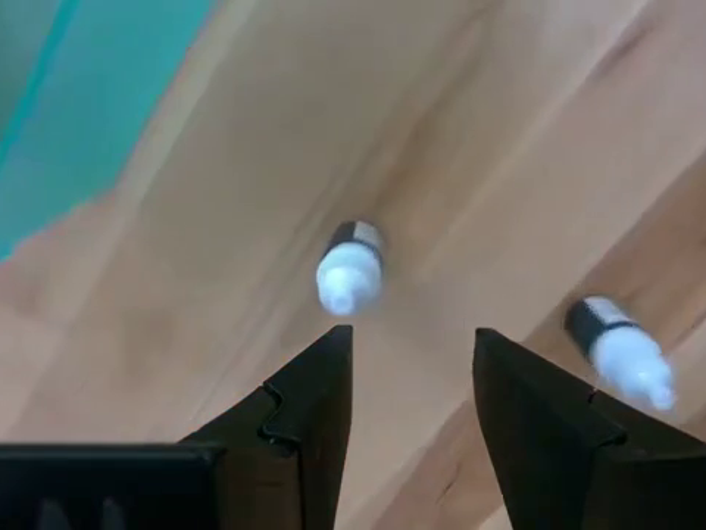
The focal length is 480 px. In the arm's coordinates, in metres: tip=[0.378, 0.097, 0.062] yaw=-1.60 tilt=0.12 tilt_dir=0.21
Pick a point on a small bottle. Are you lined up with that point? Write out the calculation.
Small bottle: pixel (349, 271)
Going straight down, the gripper lands at: (411, 285)
Offset right in the image ~ -0.018 m
Offset up in the image ~ 0.014 m
Image right, in the arm's axes = (cos(yaw), sin(yaw)) = (cos(-1.60), sin(-1.60)) = (-0.029, -1.000)
Image up, in the arm's axes = (-sin(yaw), cos(yaw)) = (1.000, -0.029)
Move = offset right * image right + offset up * image up = -0.018 * (-0.029, -1.000) + 0.014 * (1.000, -0.029) = (0.015, 0.018) m
Target = tip + move = (0.378, 0.097) + (0.015, 0.018) = (0.393, 0.115) m
Distance to move = sqrt(0.015**2 + 0.018**2) = 0.023 m
Lined up (within 0.02 m)? 0.023 >= 0.02, so no
